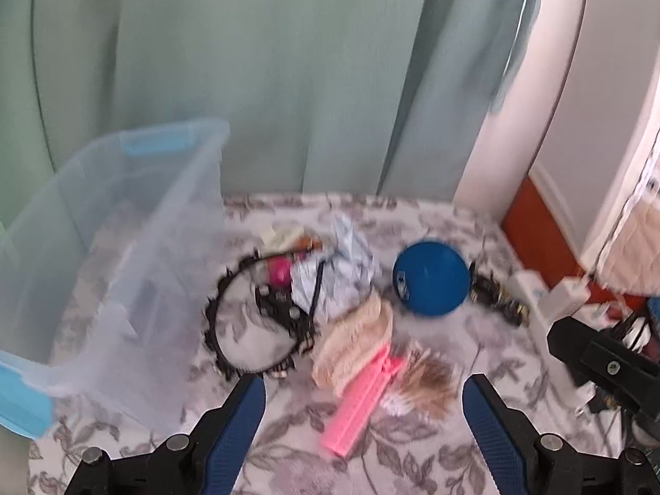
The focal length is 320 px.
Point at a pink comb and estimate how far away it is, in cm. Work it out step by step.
Position in the image: (364, 405)
Edges: (344, 389), (376, 409)
Span in the image = sqrt((376 - 344)^2 + (409 - 389)^2) = 38 px
Physical span: about 3.2 cm
Distance = focal length * physical span / span in the image = 320 * 3.2 / 38 = 26.9 cm
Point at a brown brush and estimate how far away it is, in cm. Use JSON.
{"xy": [426, 384], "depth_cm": 28.2}
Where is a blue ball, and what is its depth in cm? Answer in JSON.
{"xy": [431, 278], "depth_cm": 30.5}
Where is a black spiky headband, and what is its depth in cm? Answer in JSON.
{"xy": [254, 322], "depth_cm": 32.6}
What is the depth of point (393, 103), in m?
0.335
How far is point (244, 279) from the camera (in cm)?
36.1
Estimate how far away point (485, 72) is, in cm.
30.6
